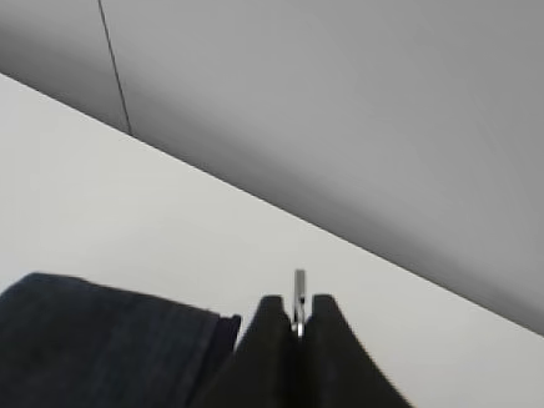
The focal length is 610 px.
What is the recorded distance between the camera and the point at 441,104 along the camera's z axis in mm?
307

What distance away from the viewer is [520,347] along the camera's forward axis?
330 millimetres

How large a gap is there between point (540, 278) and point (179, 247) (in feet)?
0.69

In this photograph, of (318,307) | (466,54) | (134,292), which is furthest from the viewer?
(134,292)

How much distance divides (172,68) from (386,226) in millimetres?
179

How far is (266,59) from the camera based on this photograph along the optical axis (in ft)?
1.19

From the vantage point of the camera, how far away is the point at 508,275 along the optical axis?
35.6 cm

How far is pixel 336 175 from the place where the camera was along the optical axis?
15.40 inches

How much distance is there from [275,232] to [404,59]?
0.13m

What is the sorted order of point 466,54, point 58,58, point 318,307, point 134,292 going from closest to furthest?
point 318,307 → point 466,54 → point 134,292 → point 58,58

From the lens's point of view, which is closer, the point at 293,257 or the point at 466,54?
the point at 466,54

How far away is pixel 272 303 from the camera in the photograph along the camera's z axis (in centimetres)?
11.3

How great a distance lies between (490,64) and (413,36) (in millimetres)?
39

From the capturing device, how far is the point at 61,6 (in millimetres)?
448

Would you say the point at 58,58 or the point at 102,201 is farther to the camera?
the point at 58,58

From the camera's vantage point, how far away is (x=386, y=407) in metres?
0.08

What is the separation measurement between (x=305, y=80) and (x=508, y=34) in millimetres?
124

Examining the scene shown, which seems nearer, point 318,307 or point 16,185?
point 318,307

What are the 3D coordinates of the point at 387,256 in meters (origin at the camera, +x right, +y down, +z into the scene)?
(0.079, 0.036, 0.413)

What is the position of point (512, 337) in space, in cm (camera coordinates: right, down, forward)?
(13.3, 7.4, 33.4)

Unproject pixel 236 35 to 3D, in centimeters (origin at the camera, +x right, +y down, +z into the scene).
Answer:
(-2.1, -9.9, 36.3)

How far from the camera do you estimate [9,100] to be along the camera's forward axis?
0.45m

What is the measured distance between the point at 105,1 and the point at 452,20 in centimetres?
24.3
